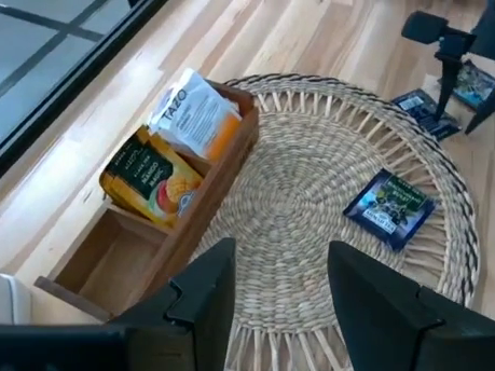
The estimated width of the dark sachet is 0.062 m.
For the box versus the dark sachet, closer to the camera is the box.
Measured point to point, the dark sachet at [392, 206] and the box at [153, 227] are 0.222 m apart.
